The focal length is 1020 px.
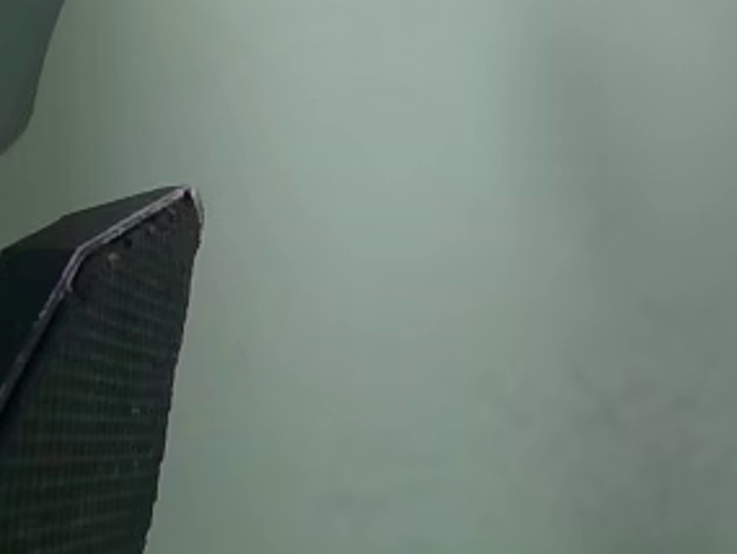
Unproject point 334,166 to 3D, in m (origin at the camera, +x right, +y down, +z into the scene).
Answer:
(-0.007, -0.023, 0.209)

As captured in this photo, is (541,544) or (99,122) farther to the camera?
(99,122)

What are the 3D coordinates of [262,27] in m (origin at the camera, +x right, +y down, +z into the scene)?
(-0.023, -0.055, 0.221)

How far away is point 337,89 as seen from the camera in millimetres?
215

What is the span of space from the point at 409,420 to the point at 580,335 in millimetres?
36

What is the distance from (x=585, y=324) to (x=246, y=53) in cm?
9.2

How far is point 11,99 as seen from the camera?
219 mm

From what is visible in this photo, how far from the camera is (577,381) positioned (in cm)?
19.0

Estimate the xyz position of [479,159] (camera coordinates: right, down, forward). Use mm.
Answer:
(23, -24, 207)

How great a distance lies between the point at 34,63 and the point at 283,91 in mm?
55

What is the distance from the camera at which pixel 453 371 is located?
0.632 feet

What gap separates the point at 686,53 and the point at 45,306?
0.569 feet

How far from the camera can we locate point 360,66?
0.709ft

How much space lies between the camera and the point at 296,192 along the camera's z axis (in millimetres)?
208

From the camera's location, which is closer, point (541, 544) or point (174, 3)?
point (541, 544)

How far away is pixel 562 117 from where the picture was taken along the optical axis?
20.8 cm

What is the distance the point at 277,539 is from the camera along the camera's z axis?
0.607ft

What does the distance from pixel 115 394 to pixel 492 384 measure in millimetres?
119

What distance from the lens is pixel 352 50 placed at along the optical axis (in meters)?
0.22
